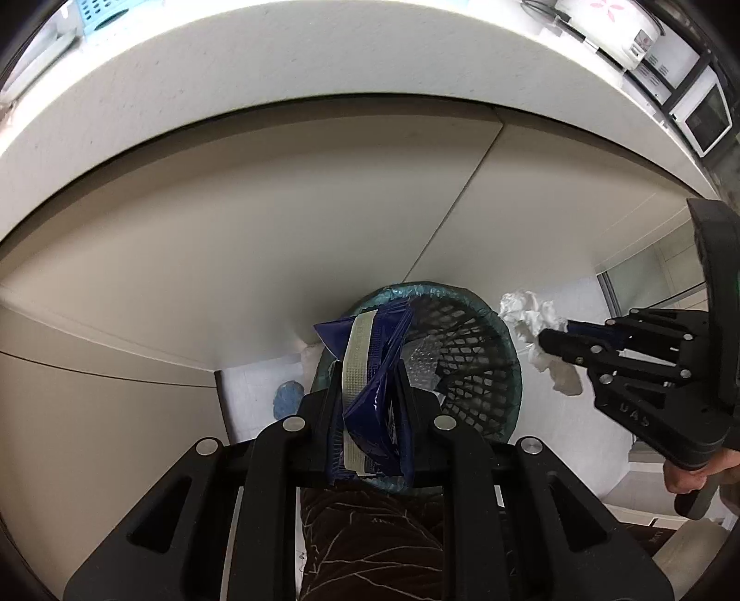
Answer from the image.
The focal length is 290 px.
Estimate how far from the lens the spot at (x=364, y=150) is. Approx. 13.1 cm
Can you measure the spot at (x=562, y=163) to the crumpled dark-blue foil wrapper at (x=377, y=364)? Approx. 20.8 cm
Distance of the crumpled dark-blue foil wrapper at (x=377, y=364) from the lens? Approx. 9.7 cm
Pick the nearer of the spot at (x=568, y=272) and the spot at (x=383, y=325). The spot at (x=383, y=325)
